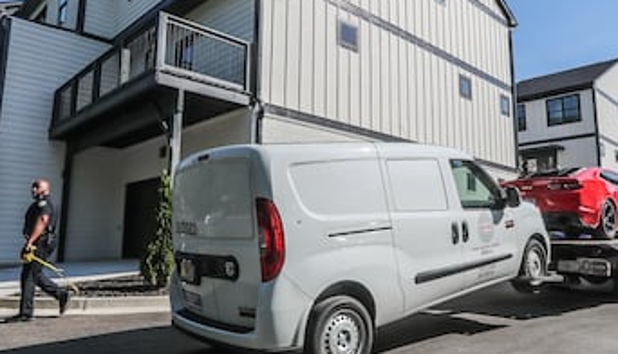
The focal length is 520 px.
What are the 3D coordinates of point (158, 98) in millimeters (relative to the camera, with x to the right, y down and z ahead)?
(-3022, -1608, 10588)

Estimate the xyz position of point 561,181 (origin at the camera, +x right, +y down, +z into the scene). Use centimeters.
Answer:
(384, 6, 776)

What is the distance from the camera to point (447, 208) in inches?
204

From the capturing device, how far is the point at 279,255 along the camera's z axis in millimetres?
3949

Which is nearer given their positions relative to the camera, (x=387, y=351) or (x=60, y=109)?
(x=387, y=351)

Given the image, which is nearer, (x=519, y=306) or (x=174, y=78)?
(x=519, y=306)

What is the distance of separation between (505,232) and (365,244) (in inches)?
88.5

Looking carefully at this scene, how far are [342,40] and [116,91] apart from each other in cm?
559

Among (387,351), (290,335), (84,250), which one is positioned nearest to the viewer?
(290,335)

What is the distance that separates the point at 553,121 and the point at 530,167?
313cm

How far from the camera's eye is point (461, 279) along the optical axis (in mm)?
5270

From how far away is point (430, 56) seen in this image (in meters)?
16.0

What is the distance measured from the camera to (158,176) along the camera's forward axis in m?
14.1

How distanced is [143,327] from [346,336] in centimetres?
330

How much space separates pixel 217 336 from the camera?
4253 millimetres

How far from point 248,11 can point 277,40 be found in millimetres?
921

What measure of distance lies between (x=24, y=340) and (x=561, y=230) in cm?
723

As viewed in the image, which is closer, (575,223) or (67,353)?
(67,353)

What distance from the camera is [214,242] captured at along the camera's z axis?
4.39 m

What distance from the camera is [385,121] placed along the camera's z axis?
559 inches

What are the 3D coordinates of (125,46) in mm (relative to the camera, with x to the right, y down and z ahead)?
(-4193, -3032, 11988)

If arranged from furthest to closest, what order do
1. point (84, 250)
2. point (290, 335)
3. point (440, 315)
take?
1. point (84, 250)
2. point (440, 315)
3. point (290, 335)

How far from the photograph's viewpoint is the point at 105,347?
560 cm
